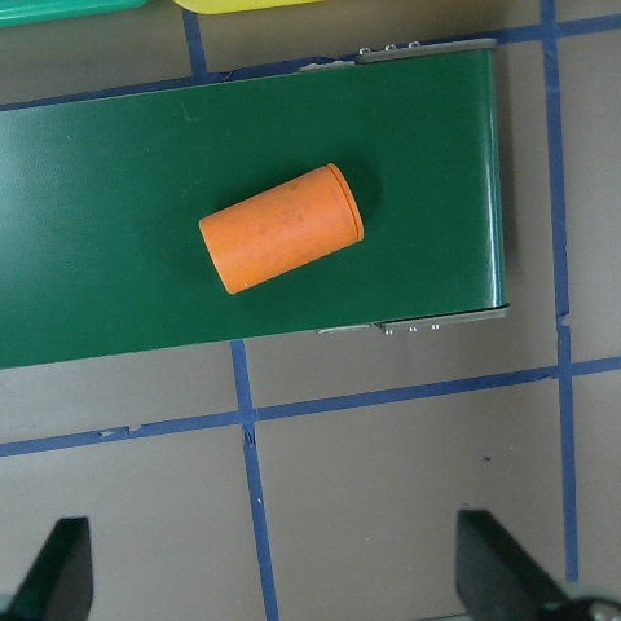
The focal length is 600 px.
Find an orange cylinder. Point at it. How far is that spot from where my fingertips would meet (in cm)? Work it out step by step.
Where the fingertips would meet: at (269, 527), depth ≈ 16.0 cm
Orange cylinder: at (304, 219), depth ≈ 32.8 cm
Ahead = object depth - fingertip depth = 32.8 - 16.0 = 16.8 cm
Right of the fingertips ≈ 3.1 cm
Down from the fingertips ≈ -10.7 cm
Total distance = √(ahead² + right² + down²) = √(16.8² + 3.1² + (-10.7)²) = 20.2 cm
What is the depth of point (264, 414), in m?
0.448
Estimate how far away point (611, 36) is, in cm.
40.3
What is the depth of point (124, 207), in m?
0.354
